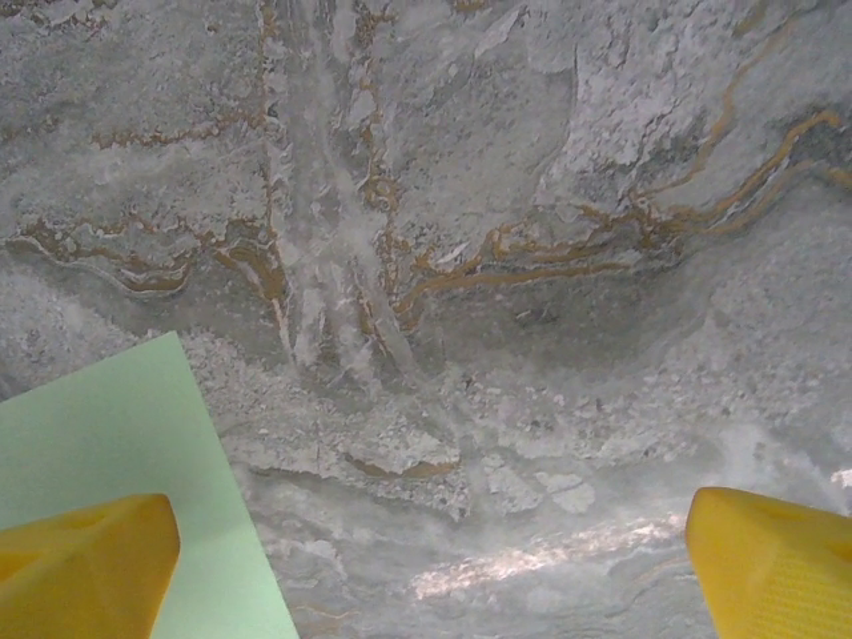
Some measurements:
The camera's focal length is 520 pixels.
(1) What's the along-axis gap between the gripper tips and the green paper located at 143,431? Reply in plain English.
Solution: Moving straight along its axis, the tool tip reaches the level of the green paper located at 143,431 after 3.6 inches.
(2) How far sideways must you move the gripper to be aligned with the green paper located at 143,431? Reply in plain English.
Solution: The arm's lateral step to align the jaws with the green paper located at 143,431 is 4.3 inches to the left.
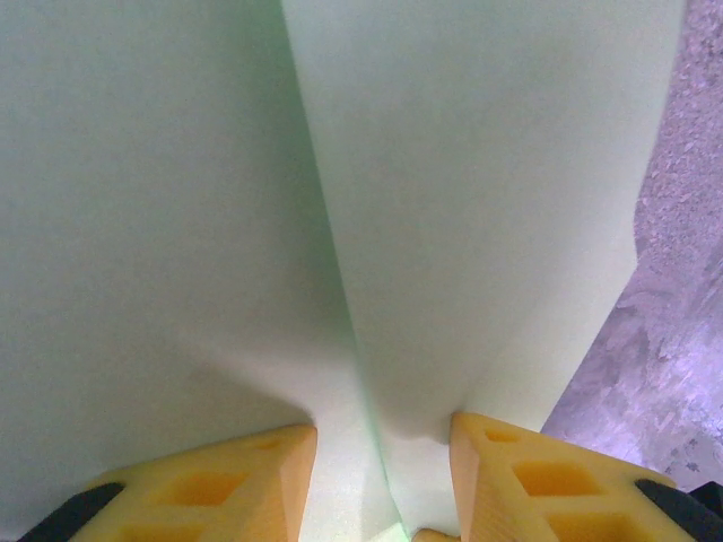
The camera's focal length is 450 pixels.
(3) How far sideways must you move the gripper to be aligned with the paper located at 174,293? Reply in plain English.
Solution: The arm's lateral step to align the jaws with the paper located at 174,293 is 1.0 inches to the left.
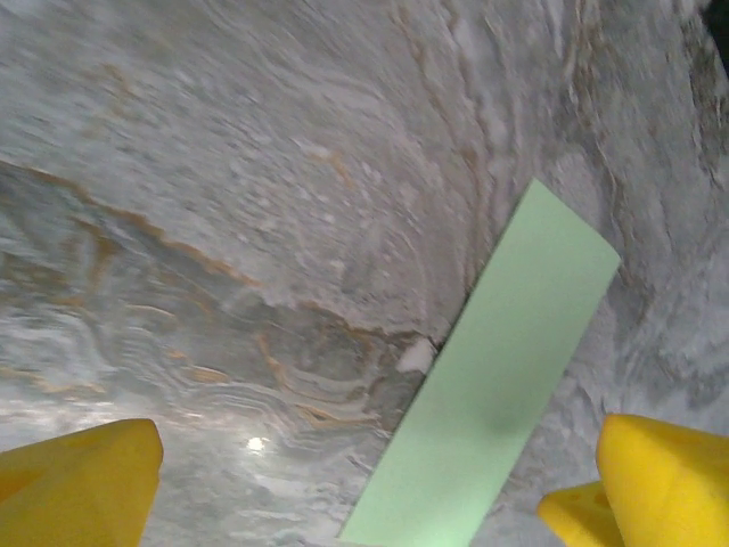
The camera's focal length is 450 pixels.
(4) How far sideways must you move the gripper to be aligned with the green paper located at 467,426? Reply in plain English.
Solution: The arm's lateral step to align the jaws with the green paper located at 467,426 is 2.0 inches to the right.
